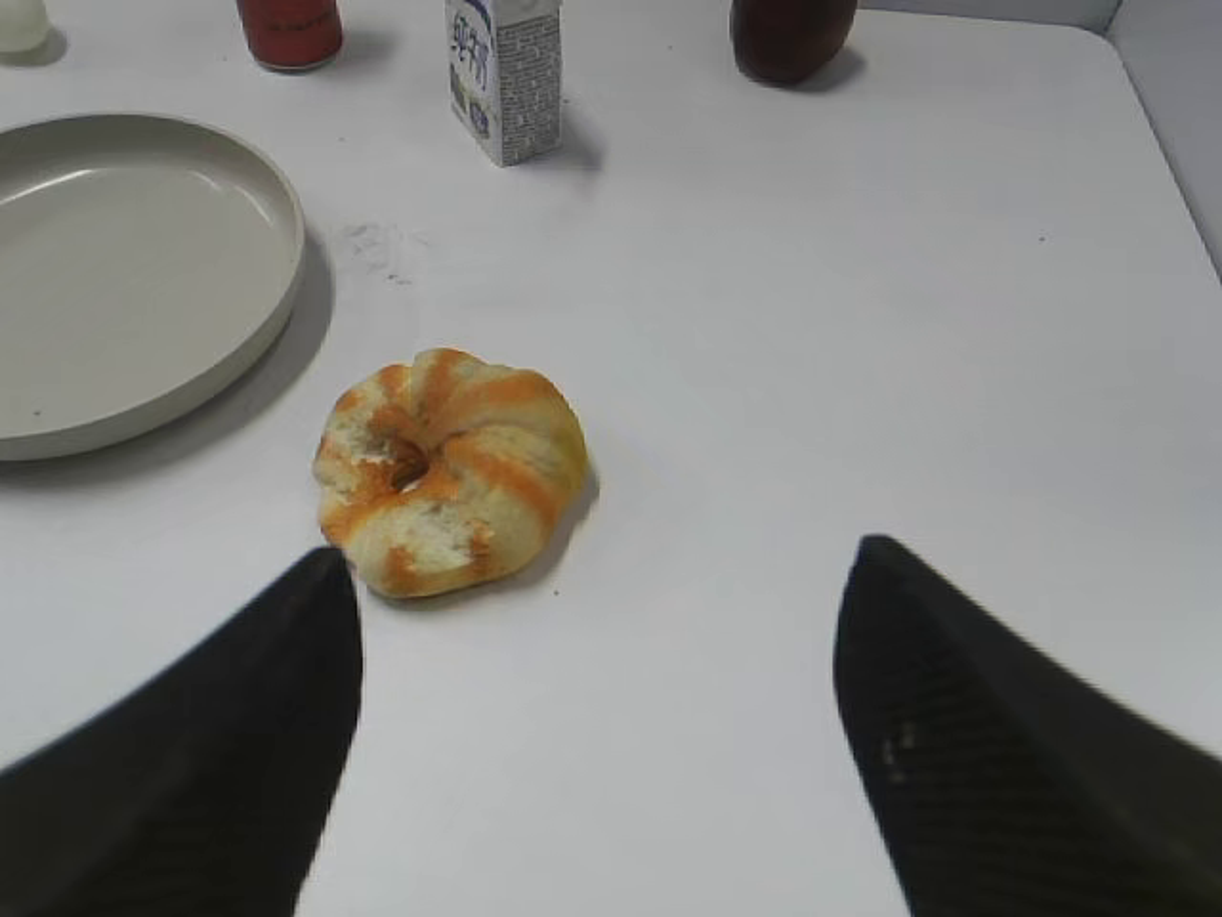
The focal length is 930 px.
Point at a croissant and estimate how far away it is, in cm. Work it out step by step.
Position in the image: (453, 472)
Opposite edges: (320, 504), (584, 433)
Apparent span = sqrt((584 - 320)**2 + (504 - 433)**2) = 273 px
Actual span ~ 10.4 cm
Distance from the camera = focal length * actual span / apparent span = 930 * 10.4 / 273 = 35.4 cm
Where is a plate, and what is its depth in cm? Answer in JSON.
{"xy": [251, 191], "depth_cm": 47.1}
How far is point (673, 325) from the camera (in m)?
0.440
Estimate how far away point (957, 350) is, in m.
0.436
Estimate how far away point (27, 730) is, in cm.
31.4
